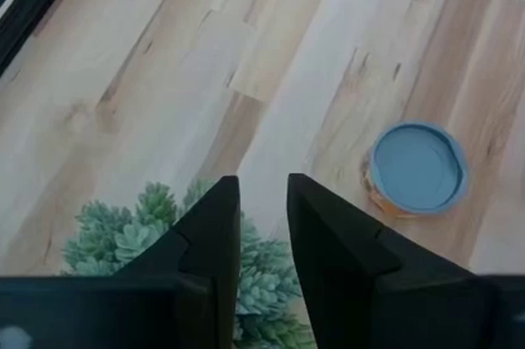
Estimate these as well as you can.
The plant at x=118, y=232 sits 0.117 m from the gripper's fingertips.
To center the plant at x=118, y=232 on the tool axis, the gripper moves 0.062 m to the left and 0.065 m down.
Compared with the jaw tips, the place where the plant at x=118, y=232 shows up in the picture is lower.
